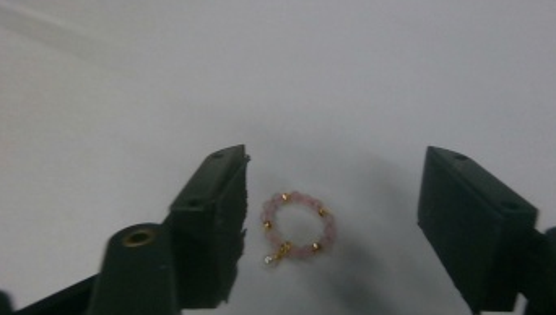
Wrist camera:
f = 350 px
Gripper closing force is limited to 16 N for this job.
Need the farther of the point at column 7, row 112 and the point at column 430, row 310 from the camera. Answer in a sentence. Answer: When the point at column 7, row 112 and the point at column 430, row 310 are compared by camera distance, the farther is the point at column 7, row 112.
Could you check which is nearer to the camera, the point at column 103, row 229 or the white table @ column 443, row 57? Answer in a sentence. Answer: Between the point at column 103, row 229 and the white table @ column 443, row 57, the one that comes first in depth is the point at column 103, row 229.
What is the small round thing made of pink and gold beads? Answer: A beaded ring or bracelet
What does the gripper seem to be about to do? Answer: Pick up the small piece of jewellery
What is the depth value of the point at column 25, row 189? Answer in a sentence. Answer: In this image, the depth of the point at column 25, row 189 is roughly 15.4 centimeters.
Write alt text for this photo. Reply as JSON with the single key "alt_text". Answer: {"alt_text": "Two dark gripper fingers open on either side of a small loop of pink and gold beads on a white surface."}
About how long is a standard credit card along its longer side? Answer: About 8.6 cm
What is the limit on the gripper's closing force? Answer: 16 N
